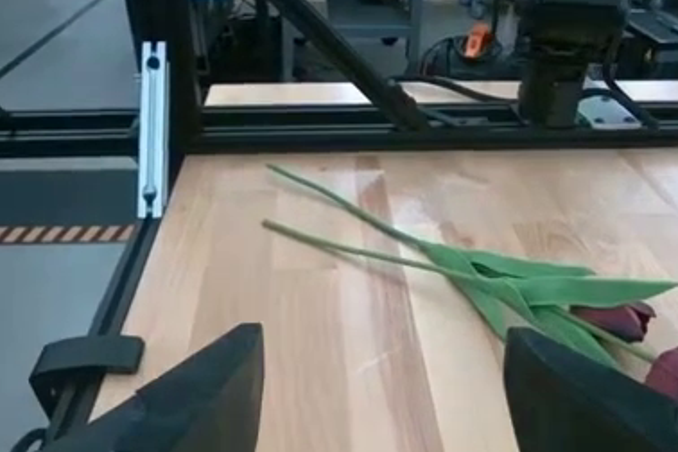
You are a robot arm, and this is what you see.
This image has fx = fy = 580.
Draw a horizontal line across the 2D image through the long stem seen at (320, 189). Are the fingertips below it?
Yes.
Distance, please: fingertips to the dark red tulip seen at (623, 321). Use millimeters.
271 millimeters.
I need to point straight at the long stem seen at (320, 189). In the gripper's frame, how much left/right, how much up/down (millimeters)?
Left 23 millimeters / down 74 millimeters.
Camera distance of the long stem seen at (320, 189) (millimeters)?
496 millimeters.
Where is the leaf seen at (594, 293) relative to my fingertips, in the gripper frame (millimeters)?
Right 143 millimeters / down 90 millimeters / forward 213 millimeters.
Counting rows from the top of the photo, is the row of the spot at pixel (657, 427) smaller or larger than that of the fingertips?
Larger.
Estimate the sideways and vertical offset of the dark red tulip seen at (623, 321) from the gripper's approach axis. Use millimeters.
Right 155 millimeters / down 102 millimeters.
